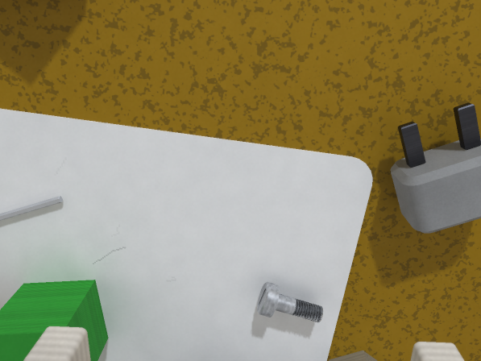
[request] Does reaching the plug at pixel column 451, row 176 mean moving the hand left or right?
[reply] Horizontally, the plug at pixel column 451, row 176 is offset from the gripper to the right.
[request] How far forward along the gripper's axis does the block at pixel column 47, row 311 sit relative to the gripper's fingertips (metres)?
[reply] Measured along the approach axis, the fingertips are short of the block at pixel column 47, row 311 by 0.060 metres.
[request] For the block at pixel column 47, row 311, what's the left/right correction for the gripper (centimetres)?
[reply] The lateral move that lines the hand up with the block at pixel column 47, row 311 is 8.9 centimetres to the left.
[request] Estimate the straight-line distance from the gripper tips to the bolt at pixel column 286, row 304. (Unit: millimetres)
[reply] Measured at the fingertips, my distance to the bolt at pixel column 286, row 304 is 85 millimetres.
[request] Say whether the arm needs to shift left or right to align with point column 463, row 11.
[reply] To reach point column 463, row 11, the hand has to go right.
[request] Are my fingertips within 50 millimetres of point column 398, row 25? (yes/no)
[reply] No
